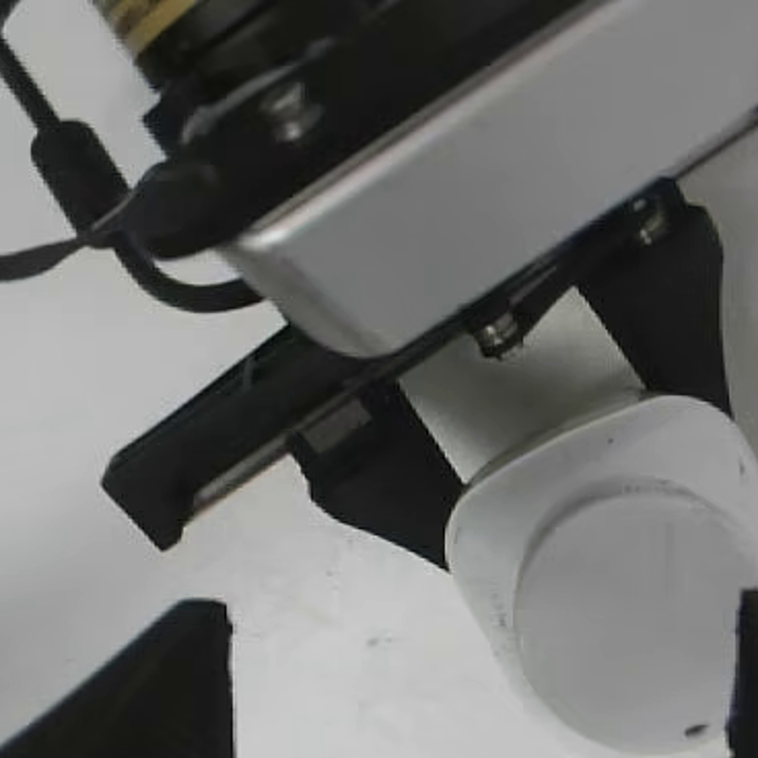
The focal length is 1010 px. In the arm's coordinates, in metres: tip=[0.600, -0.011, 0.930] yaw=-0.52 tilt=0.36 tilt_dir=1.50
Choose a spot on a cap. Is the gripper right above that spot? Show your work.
Cap: pixel (637, 586)
Spot straight below the gripper: (508, 617)
Gap right in the image ≈ 0.019 m
Gap up in the image ≈ 0.005 m
Image right, in the arm's axes = (cos(yaw), sin(yaw)) = (cos(-0.52), sin(-0.52)) = (0.868, -0.497)
Image up, in the arm's axes = (-sin(yaw), cos(yaw)) = (0.497, 0.868)
Move = gap right × image right + gap up × image up = 0.019 × (0.868, -0.497) + 0.005 × (0.497, 0.868) = (0.019, -0.005) m
New position = tip + move = (0.600, -0.011) + (0.019, -0.005) = (0.619, -0.016) m
Length of the move = √(0.019² + (-0.005)²) = 0.01965 m
Lined up (within 0.02 m)? 0.01965 < 0.02, so yes
